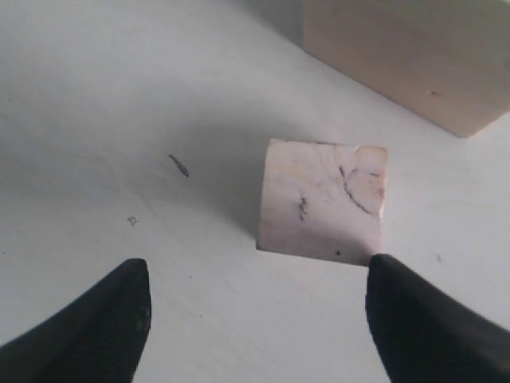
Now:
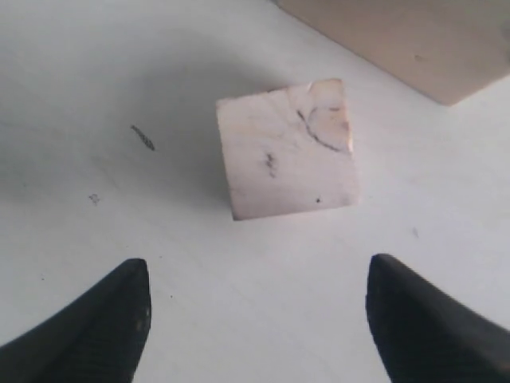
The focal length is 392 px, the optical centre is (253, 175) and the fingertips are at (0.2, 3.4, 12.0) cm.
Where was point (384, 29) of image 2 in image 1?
[402, 68]
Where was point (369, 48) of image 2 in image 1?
[390, 87]
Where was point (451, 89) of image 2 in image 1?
[467, 124]
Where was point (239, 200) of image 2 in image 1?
[265, 232]
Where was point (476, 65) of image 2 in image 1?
[487, 98]
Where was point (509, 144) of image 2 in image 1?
out of view
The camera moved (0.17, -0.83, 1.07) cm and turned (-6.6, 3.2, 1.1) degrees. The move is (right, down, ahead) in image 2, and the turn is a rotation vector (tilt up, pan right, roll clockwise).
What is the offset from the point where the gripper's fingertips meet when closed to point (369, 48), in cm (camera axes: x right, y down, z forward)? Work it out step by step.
Match in image 1: (390, 87)
Lens distortion: small, but the shift is too small to rely on once the turn is undone
Estimated depth ≈ 14.8 cm
Right of the camera = (x - centre x) * depth / focal length = (369 - 253) * 14.8 / 392 = 4.4 cm
Down from the camera = (y - centre y) * depth / focal length = (48 - 175) * 14.8 / 392 = -4.8 cm
Offset = (right, down, depth) - fingertips = (4.4, -4.8, 14.8) - (0.2, 3.4, 12.0) = (4.2, -8.2, 2.8) cm
Between the fingers? no
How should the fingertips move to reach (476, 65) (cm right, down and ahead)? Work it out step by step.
Match in image 1: (487, 98)
Lens distortion: small
With the camera's turn undone = (487, 98) rotated by (6.6, -3.2, -1.1) degrees = (463, 49)
Shift in y = 49 - 65 = -16 px
Pixels from centre = 49 - 175 = -126 px
Depth = (focal length * move down - pixels from centre * move ahead) / shift = (392 * (-0.83) - (-126) * 1.07) / (-16) = (-325.36 - (-134.82)) / (-16) = -190.54 / (-16) = 11.9 cm
Right of the camera = (x - centre x) * depth / focal length = (476 - 253) * 11.9 / 392 = 6.8 cm
Down from the camera = (y - centre y) * depth / focal length = (65 - 175) * 11.9 / 392 = -3.3 cm
Offset = (right, down, depth) - fingertips = (6.8, -3.3, 11.9) - (0.2, 3.4, 12.0) = (6.6, -6.7, -0.1) cm
Between the fingers? no
